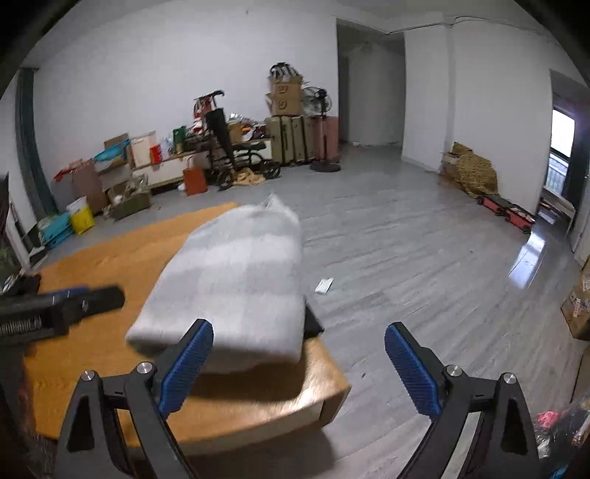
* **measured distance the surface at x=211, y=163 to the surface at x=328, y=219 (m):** 1.6
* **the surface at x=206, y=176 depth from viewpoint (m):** 2.4
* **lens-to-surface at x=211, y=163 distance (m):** 2.3
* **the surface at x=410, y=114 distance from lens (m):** 3.1
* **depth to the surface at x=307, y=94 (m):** 2.7
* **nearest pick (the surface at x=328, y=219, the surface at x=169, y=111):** surface at x=328, y=219
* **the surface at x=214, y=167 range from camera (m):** 2.3
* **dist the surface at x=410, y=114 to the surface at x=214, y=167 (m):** 3.5
